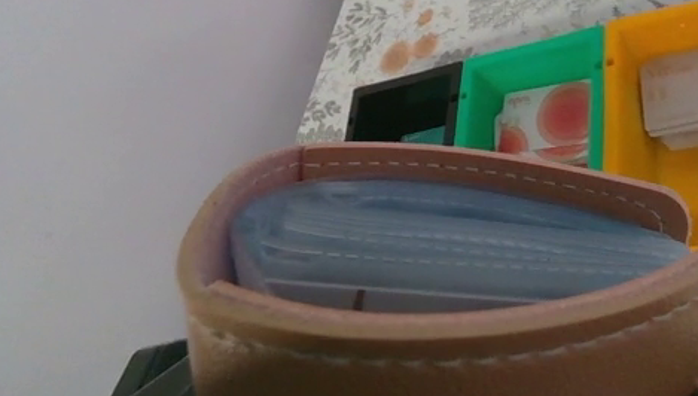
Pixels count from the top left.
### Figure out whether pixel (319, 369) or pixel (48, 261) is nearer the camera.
Pixel (319, 369)

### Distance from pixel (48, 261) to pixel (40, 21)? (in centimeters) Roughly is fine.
22 cm

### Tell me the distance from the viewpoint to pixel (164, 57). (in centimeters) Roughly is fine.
69 cm

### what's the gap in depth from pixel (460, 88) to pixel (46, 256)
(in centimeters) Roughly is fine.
14 cm

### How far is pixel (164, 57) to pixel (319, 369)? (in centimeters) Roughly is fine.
67 cm

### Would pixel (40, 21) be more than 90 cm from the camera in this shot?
No

